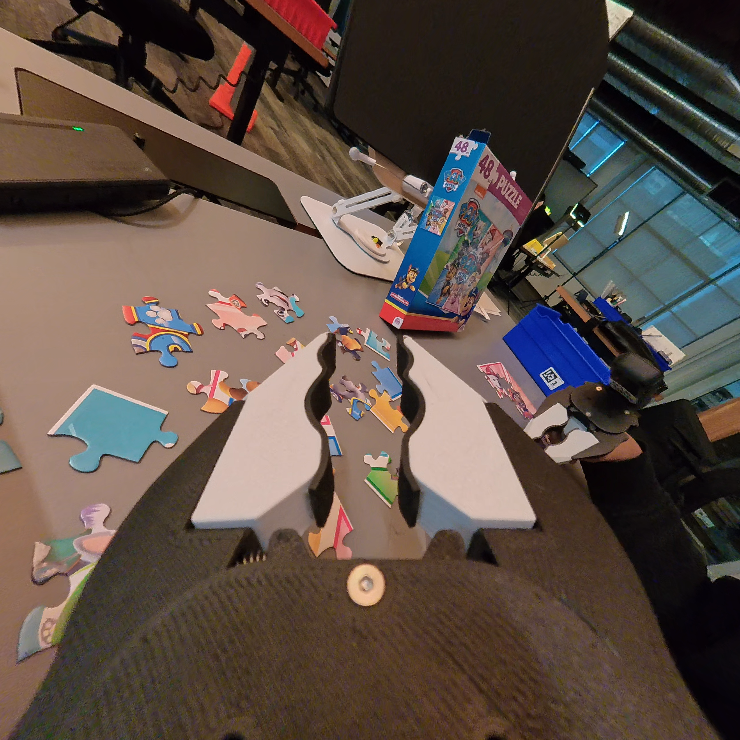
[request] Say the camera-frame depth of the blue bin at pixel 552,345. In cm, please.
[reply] The blue bin at pixel 552,345 sits about 64.7 cm away.
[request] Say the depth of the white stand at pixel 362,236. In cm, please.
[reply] The white stand at pixel 362,236 sits about 51.7 cm away.
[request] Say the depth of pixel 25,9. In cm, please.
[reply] Pixel 25,9 sits about 154.6 cm away.
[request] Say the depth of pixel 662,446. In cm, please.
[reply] Pixel 662,446 sits about 194.4 cm away.
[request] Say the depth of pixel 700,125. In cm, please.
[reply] Pixel 700,125 sits about 387.8 cm away.
